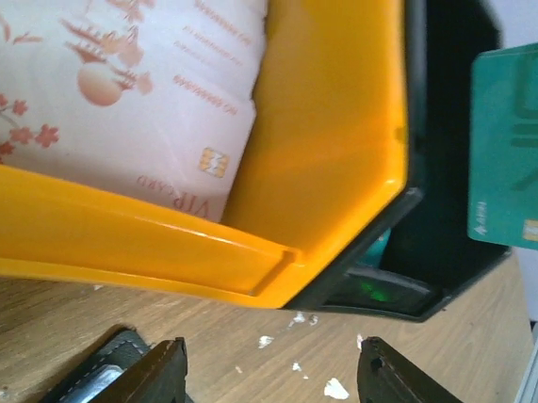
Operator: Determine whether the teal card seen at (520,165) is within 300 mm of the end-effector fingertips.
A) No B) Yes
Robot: B
